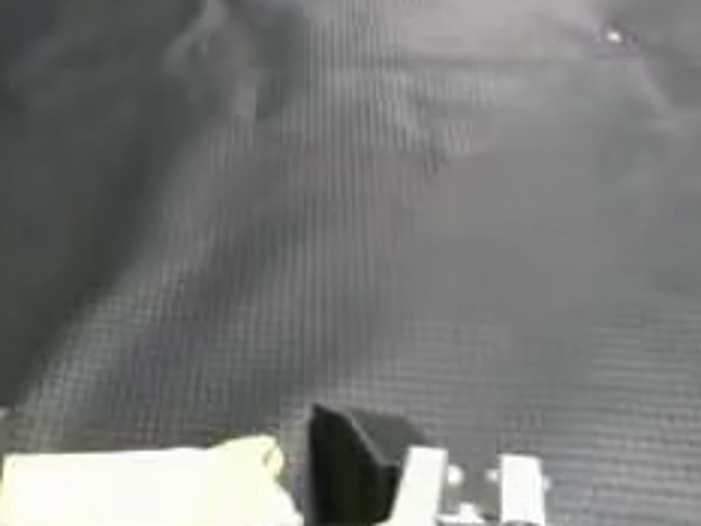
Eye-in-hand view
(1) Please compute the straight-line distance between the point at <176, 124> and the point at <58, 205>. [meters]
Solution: 0.052
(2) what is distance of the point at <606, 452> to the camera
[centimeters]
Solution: 23.9
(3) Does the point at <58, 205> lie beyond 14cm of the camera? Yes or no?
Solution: yes
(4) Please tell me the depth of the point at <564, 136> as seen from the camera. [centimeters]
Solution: 32.3
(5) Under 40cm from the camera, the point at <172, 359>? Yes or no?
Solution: yes
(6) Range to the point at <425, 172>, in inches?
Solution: 12.1
